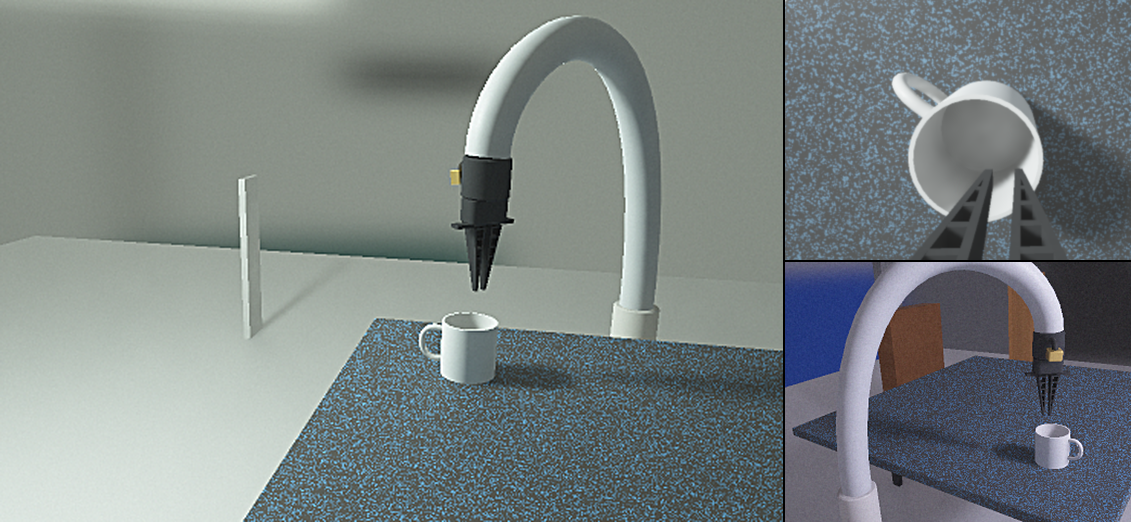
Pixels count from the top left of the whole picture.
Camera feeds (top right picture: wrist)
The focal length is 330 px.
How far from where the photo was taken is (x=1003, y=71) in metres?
0.283

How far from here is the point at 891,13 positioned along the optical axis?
28.9 centimetres

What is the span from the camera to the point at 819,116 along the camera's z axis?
12.71 inches

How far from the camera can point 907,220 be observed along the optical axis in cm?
33.5

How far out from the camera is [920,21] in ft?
0.937

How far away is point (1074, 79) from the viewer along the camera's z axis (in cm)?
27.3

